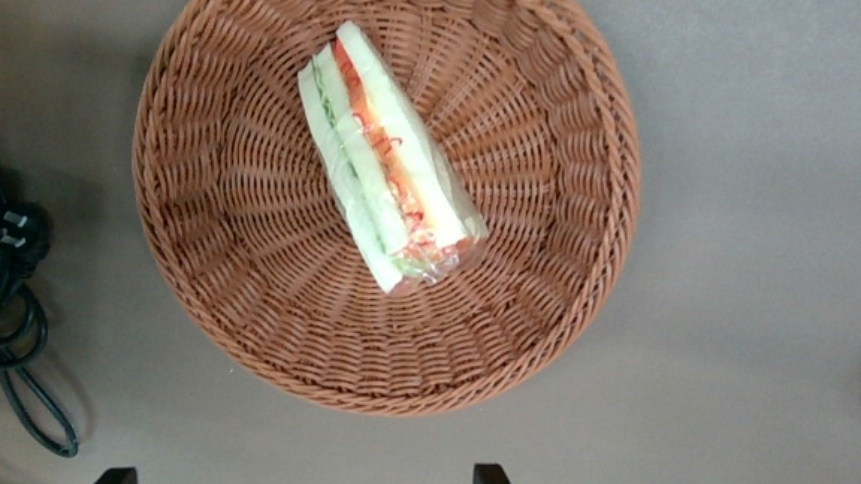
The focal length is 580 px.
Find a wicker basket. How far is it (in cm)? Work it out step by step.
Pixel: (562, 274)
Edges: (133, 165), (639, 165)
Size in pixels = 639 - 133 = 506 px
True size ≈ 28.6 cm
Depth = focal length × true size / size in pixels = 580 × 28.6 / 506 = 32.8 cm
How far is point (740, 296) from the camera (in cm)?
38.7
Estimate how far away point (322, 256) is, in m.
0.39
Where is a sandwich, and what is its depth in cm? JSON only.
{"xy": [386, 162], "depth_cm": 27.7}
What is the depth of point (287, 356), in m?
0.40
